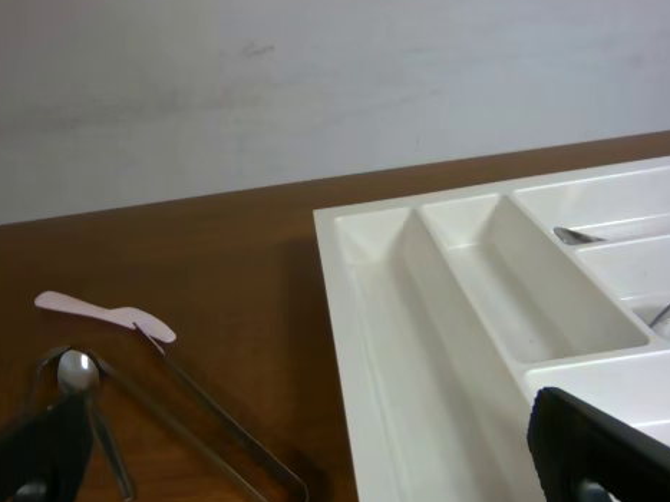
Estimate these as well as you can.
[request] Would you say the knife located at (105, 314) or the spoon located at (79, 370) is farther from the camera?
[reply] The knife.
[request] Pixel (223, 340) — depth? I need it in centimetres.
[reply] 37.4 centimetres.
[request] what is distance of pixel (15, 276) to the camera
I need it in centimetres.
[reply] 50.0 centimetres.
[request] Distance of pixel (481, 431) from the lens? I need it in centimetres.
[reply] 28.0 centimetres.
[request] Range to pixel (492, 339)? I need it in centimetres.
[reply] 27.8 centimetres.
